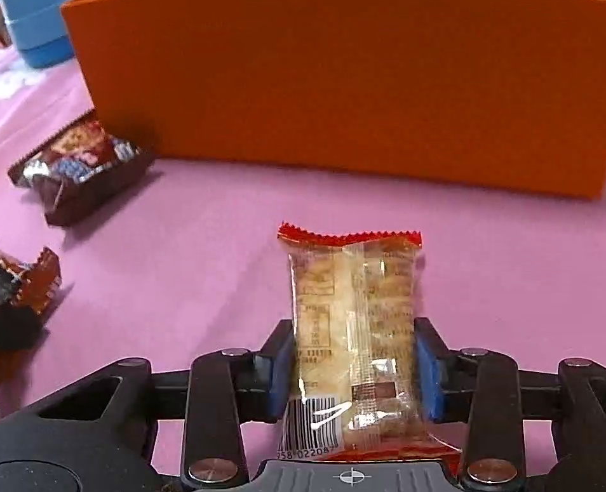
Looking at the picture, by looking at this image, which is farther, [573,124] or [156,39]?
[156,39]

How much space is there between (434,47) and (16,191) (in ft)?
0.884

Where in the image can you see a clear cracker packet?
[354, 325]

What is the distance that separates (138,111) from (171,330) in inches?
5.14

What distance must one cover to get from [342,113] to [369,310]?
0.356ft

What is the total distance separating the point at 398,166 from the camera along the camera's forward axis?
0.222 meters

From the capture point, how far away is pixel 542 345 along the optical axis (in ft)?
0.517

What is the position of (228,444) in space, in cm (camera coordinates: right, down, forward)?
(-1.2, 3.0, 6.7)

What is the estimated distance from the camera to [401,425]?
0.114 m

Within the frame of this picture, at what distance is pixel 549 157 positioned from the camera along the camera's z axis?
19.0cm

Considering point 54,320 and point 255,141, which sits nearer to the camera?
point 54,320

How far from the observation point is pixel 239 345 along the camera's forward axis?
178 mm

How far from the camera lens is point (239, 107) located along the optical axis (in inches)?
8.82

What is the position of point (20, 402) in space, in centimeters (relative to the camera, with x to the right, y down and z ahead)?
(-12.3, 6.7, 16.8)

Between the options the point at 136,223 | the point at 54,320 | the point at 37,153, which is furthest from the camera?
the point at 37,153

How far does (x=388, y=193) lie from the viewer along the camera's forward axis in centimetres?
22.3

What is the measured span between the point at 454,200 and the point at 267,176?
0.096 meters

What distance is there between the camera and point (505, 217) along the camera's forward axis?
8.02 inches
